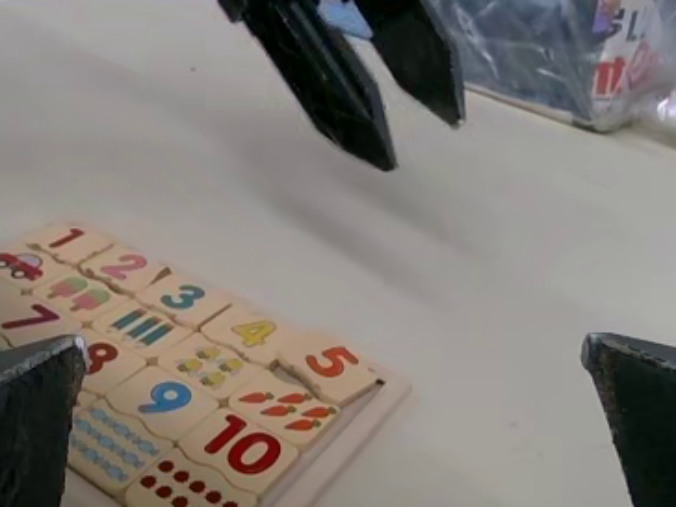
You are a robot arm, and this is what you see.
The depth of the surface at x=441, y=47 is 36.3 cm.
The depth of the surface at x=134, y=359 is 27.8 cm.
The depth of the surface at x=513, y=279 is 38.4 cm.
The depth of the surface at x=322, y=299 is 34.2 cm.
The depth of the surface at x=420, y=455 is 26.4 cm.
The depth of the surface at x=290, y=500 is 23.4 cm.
